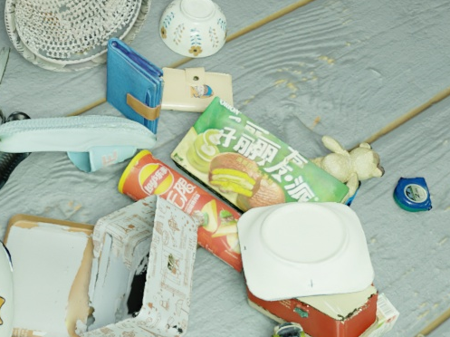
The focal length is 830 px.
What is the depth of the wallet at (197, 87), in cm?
130.4
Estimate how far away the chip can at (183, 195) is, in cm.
115.6
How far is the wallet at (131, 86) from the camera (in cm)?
121.4
